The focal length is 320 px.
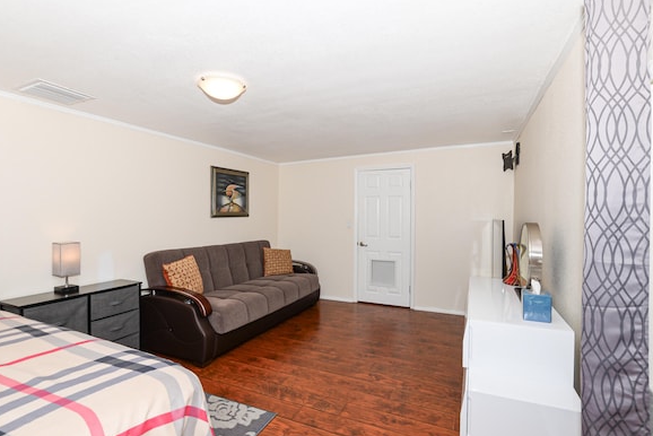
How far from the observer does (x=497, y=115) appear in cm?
308

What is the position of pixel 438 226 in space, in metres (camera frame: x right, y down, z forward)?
(1.59, 0.12, 4.57)

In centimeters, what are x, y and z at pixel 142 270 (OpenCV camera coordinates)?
(-203, 58, 359)

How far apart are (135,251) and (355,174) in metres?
3.17

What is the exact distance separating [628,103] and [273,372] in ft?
9.39

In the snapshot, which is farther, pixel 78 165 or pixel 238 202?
pixel 238 202

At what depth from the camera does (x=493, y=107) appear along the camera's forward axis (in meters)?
2.85

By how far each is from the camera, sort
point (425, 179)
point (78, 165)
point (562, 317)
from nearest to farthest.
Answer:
point (562, 317) < point (78, 165) < point (425, 179)

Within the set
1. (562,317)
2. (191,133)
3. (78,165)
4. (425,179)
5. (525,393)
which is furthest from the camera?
(425,179)

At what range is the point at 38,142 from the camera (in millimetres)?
2757

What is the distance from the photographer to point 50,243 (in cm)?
284

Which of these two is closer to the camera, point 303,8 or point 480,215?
point 303,8

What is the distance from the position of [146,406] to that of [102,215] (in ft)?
8.84

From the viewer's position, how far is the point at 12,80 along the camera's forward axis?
232cm

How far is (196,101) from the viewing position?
2.72m

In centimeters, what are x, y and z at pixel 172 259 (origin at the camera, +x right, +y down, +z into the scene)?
(-176, 47, 371)

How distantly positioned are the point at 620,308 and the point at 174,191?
13.4 ft

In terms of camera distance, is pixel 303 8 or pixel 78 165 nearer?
pixel 303 8

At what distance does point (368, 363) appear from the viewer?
3006 mm

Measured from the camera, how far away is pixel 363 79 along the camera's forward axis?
228 cm

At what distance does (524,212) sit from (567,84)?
63.8 inches

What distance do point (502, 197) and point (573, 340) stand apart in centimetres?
313

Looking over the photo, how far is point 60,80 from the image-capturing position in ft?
7.64
